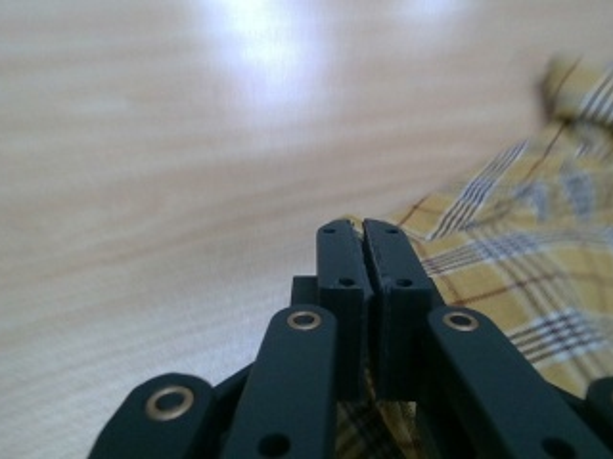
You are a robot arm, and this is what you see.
| pixel [18, 190] z-depth (cm) | 16.4 |
| pixel [554, 174] z-depth (cm) | 18.5 |
| pixel [257, 56] z-depth (cm) | 22.1 |
